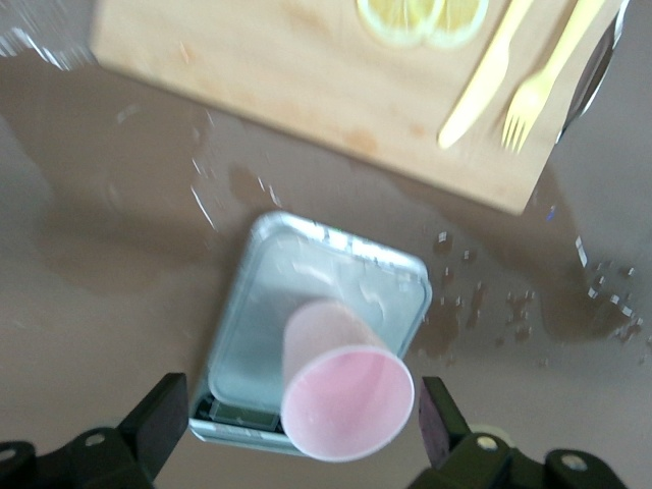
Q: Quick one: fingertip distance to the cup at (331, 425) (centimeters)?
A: roughly 9.6 centimeters
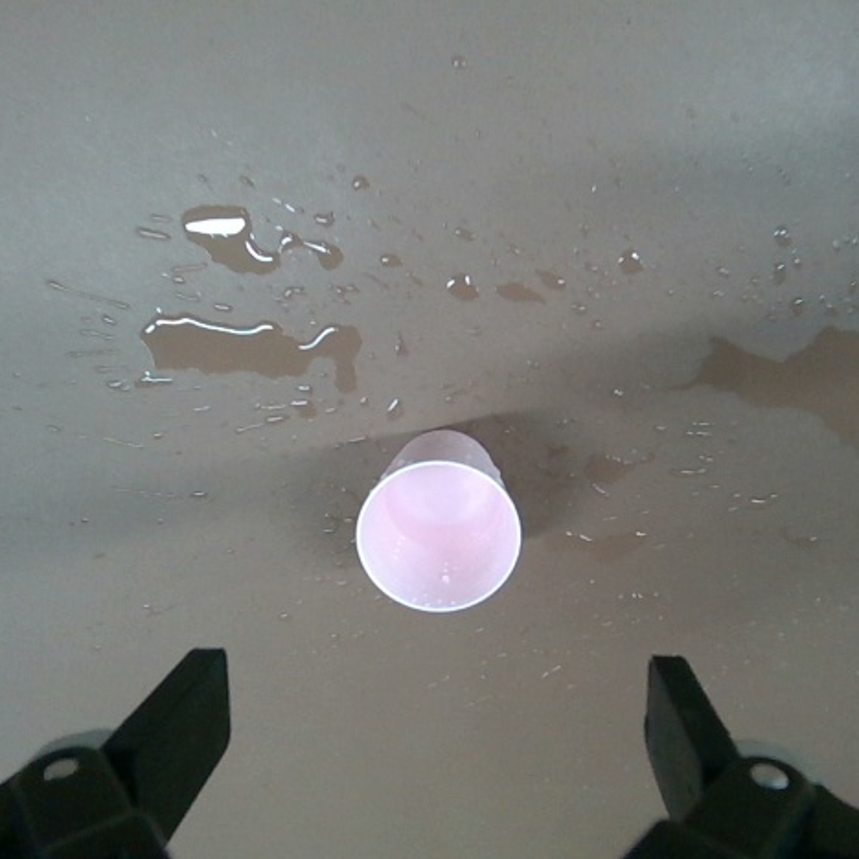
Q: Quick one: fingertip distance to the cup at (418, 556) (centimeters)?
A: roughly 21.6 centimeters
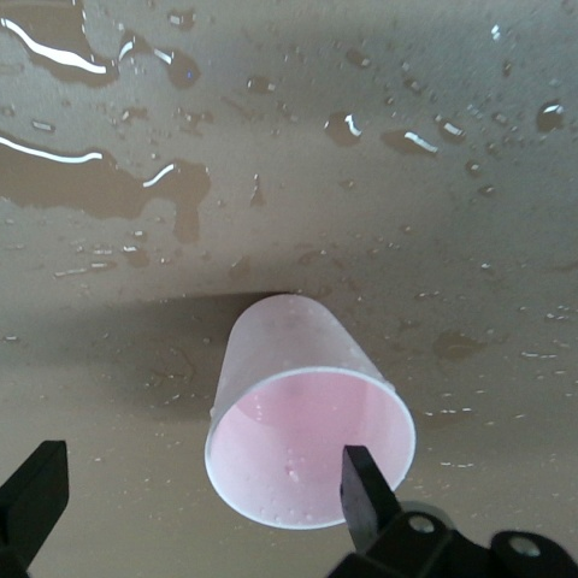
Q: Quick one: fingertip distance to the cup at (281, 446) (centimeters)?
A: roughly 6.2 centimeters
